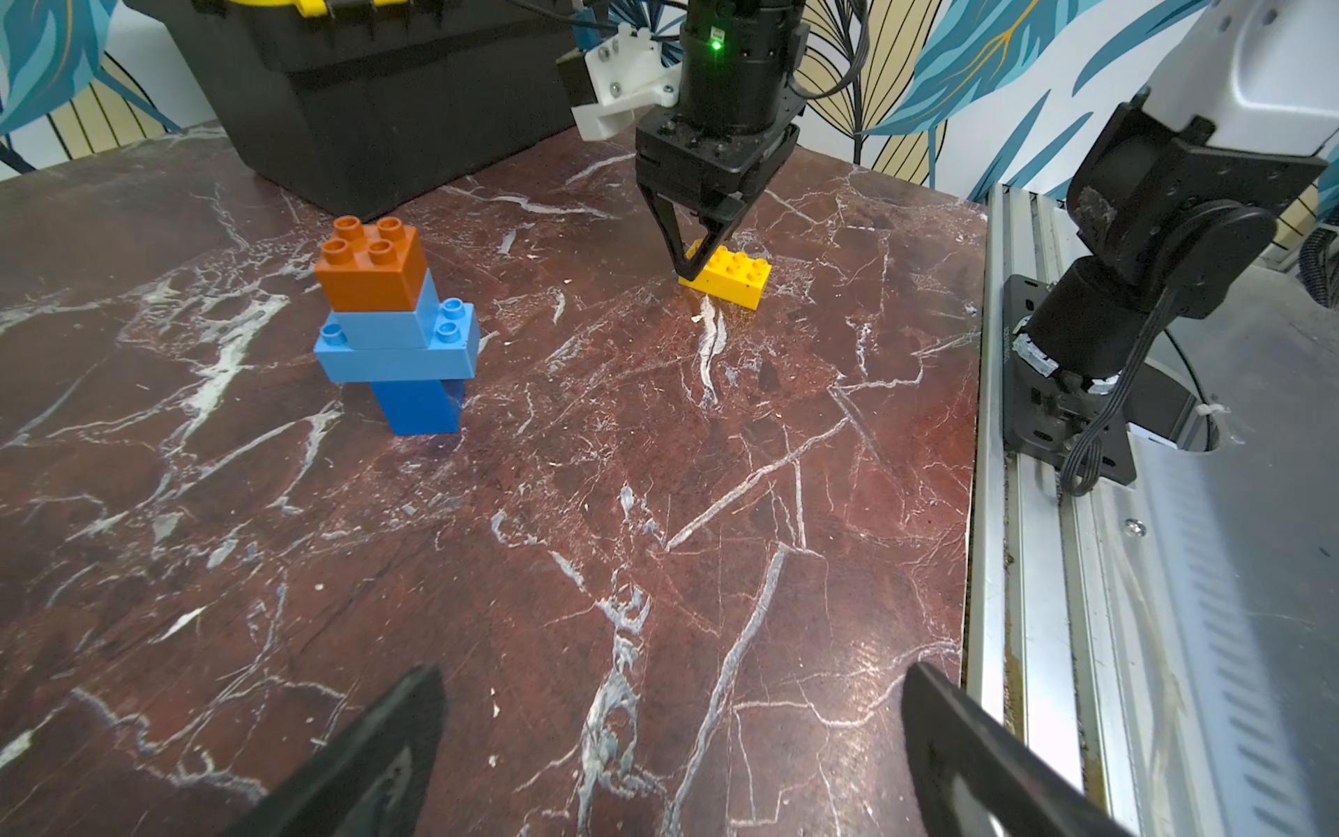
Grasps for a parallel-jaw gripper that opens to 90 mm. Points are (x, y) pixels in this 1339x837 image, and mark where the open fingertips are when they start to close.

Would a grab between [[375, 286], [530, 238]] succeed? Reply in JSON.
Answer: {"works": false, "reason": "finger_hits_object"}

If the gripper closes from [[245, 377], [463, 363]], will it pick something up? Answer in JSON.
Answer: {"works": false, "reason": "misses"}

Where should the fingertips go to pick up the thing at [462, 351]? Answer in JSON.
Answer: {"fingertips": [[287, 337], [474, 276]]}

